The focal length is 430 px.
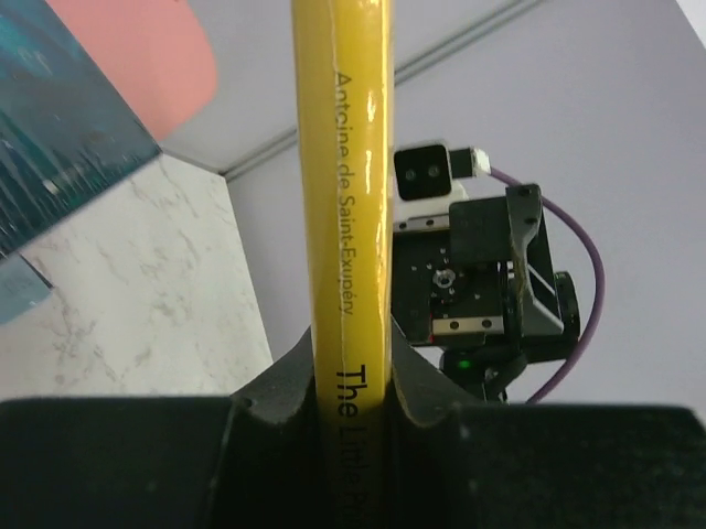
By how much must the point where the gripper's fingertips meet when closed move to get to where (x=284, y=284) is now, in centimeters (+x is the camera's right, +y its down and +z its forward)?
(-16.6, 2.4, 81.6)

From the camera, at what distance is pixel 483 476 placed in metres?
0.031

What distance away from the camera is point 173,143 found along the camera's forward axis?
87.2 cm

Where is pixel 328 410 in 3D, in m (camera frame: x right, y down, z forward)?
(-0.006, 0.027, 0.080)

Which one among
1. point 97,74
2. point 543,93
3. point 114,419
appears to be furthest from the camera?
point 543,93

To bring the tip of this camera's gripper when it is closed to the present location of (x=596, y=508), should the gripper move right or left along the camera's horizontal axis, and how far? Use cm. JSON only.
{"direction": "right", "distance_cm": 1.8}

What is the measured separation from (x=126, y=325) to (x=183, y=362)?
4.42 inches

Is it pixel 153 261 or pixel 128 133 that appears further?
pixel 153 261

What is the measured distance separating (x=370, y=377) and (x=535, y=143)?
807mm

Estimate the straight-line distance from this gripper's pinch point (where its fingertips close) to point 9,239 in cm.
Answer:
13.8

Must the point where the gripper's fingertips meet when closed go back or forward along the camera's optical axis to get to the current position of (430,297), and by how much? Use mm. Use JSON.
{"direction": "forward", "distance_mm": 142}

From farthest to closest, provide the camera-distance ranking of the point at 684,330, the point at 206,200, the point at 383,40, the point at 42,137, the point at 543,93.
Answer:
the point at 206,200 → the point at 543,93 → the point at 684,330 → the point at 42,137 → the point at 383,40

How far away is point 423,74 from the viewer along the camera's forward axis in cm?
87.3

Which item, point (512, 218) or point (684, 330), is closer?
point (512, 218)

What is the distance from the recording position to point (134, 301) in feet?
2.191

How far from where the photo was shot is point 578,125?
0.754 metres

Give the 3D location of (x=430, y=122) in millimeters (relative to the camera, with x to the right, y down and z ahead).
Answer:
(142, -285, 859)

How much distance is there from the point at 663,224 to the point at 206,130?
84.5 centimetres

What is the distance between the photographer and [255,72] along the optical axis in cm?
76.5

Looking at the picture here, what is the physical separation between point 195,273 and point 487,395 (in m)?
0.625

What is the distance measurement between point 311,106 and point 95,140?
0.213 m

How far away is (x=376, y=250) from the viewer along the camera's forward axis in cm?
7.0

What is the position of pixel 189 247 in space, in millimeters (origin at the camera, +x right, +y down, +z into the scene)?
(-325, -35, 824)

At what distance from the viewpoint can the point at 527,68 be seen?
79.5 centimetres

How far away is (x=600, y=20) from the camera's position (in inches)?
29.71

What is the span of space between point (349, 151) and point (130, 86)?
299 millimetres
